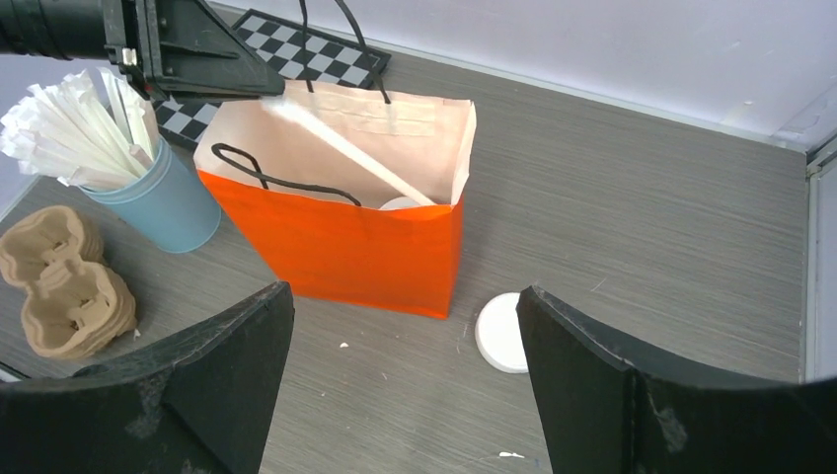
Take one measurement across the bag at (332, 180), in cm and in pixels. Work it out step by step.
Actual span ~ 22.0 cm
Endpoints: (195, 158), (463, 202)
Span in pixels = sqrt((463 - 195)**2 + (202 - 158)**2) = 272 px
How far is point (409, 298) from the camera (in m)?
0.498
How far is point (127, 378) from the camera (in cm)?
6.7
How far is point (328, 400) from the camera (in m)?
0.512
